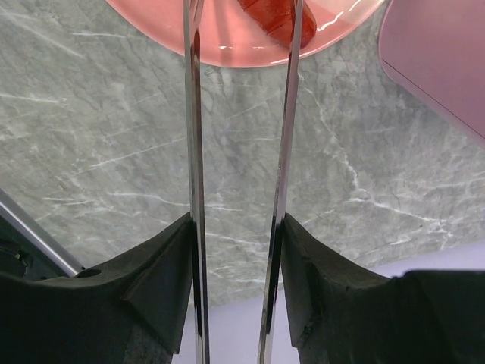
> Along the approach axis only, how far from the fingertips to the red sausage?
I'd say 96 millimeters.
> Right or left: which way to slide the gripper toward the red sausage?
The red sausage? right.
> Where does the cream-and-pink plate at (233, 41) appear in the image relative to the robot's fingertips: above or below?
In the image, the cream-and-pink plate at (233, 41) is above the robot's fingertips.
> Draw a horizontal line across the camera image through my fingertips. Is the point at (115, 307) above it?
No.
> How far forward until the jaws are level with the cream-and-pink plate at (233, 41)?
Something like 112 millimeters.
